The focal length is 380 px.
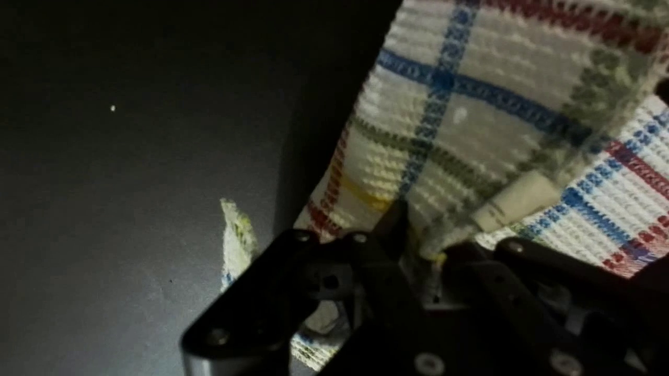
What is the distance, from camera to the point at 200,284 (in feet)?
0.86

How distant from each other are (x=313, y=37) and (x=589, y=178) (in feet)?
0.50

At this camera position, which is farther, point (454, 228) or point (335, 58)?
point (335, 58)

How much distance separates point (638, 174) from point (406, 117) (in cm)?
11.7

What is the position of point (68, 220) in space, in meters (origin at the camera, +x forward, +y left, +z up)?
(0.267, 0.187, -0.022)

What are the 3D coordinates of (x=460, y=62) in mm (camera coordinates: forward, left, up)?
(154, -49, 51)

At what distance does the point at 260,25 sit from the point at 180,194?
0.374 ft

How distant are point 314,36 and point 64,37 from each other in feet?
0.48

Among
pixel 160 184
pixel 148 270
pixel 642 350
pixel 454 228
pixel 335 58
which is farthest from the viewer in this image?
pixel 148 270

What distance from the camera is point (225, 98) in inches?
8.39

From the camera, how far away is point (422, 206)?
0.16 metres

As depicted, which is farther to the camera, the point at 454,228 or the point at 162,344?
the point at 162,344

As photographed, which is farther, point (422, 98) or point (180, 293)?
point (180, 293)

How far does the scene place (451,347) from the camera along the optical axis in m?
0.08

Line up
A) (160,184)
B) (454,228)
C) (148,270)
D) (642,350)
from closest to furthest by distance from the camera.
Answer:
(642,350)
(454,228)
(160,184)
(148,270)

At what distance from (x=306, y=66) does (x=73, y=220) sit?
0.652 feet

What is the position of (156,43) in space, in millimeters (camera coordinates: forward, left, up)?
(210, 99, 79)

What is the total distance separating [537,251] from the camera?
0.12 metres

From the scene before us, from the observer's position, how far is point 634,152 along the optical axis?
17.9 centimetres

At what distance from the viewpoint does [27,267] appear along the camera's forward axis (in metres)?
0.29

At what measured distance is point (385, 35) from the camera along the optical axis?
186mm

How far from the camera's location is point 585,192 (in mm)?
190

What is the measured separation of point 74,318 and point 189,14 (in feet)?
0.83
